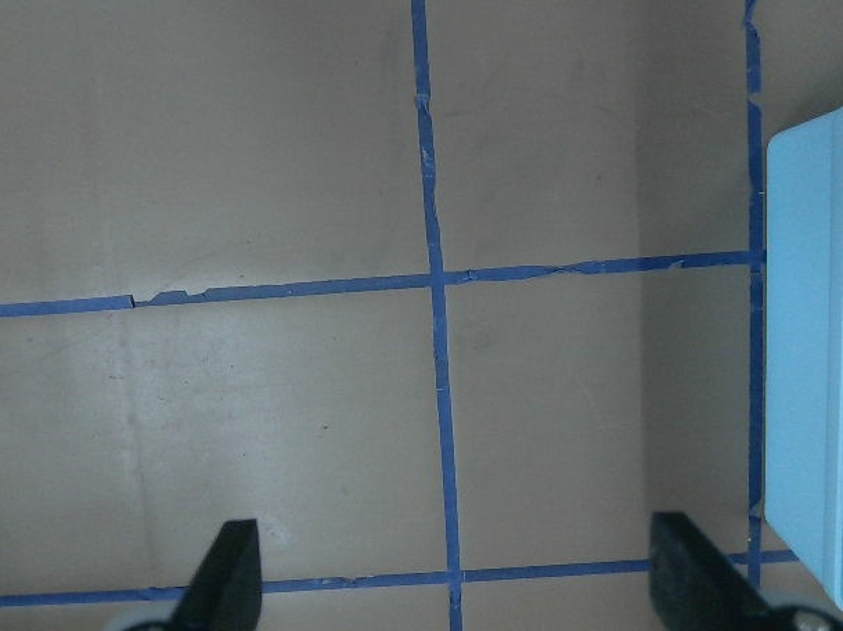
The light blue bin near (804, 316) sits 380 millimetres from the gripper's fingertips.
